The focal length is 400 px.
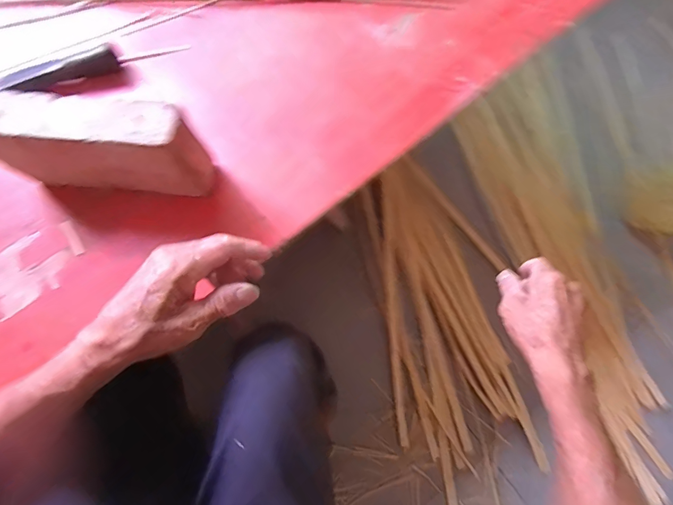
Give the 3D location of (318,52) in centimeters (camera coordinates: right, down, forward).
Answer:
(-2.5, -26.3, 52.0)

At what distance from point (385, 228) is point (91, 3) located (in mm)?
685

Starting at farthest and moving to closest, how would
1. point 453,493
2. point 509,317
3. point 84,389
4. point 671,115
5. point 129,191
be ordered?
point 671,115, point 453,493, point 129,191, point 509,317, point 84,389

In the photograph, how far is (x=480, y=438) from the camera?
841 millimetres

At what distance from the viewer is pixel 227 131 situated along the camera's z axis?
496 millimetres

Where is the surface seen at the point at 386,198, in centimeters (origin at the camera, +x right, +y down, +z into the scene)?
(12.1, -13.3, 97.2)

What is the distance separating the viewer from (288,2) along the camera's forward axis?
54.0 cm

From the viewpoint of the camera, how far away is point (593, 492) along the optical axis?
31.0cm

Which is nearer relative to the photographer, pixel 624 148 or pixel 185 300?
pixel 185 300

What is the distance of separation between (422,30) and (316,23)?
142 millimetres

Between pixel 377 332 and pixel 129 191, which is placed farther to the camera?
pixel 377 332

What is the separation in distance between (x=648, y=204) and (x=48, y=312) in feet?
3.896

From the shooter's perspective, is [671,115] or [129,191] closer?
[129,191]

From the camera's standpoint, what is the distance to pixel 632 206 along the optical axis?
97.1 centimetres

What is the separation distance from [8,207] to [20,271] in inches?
3.91

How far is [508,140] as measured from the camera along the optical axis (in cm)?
107.3

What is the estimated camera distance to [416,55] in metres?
0.514

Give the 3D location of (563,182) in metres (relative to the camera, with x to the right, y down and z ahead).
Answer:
(0.583, -0.182, 1.039)

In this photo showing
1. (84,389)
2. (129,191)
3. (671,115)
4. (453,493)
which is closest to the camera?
(84,389)

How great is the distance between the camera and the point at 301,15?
537 millimetres

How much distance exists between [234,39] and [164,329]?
41.8 cm

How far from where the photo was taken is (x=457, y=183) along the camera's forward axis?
44.27 inches

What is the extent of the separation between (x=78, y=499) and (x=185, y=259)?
1.198 ft
